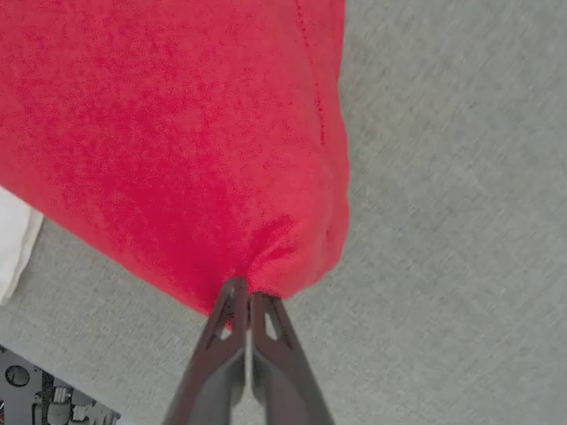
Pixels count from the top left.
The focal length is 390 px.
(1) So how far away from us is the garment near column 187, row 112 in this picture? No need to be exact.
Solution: 14 centimeters.
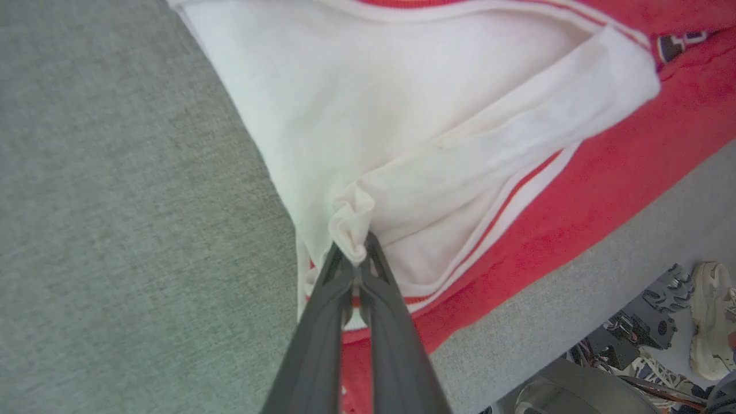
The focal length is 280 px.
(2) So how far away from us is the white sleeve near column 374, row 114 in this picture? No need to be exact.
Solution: 10 centimeters.
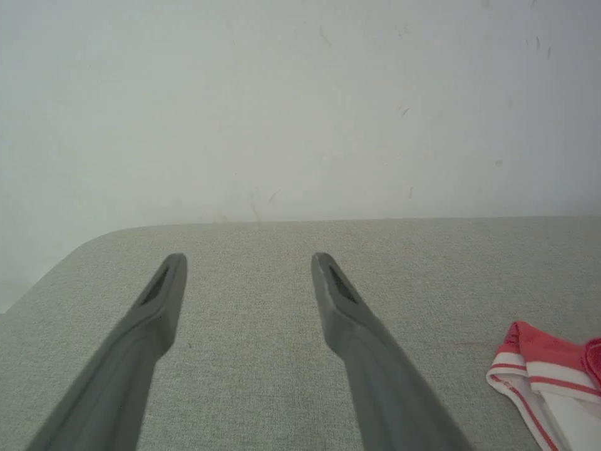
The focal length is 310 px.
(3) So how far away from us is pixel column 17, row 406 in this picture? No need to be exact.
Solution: 19 centimeters.
